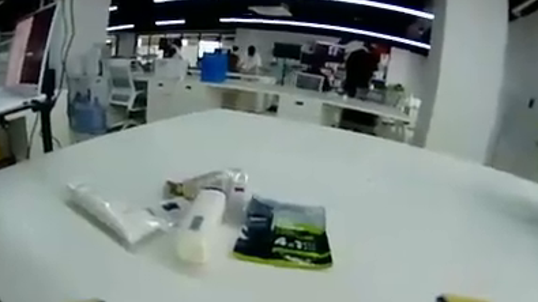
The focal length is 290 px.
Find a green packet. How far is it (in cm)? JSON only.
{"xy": [281, 234], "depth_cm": 36.4}
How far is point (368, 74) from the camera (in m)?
3.77
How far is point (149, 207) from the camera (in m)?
0.39
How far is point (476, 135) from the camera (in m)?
2.24
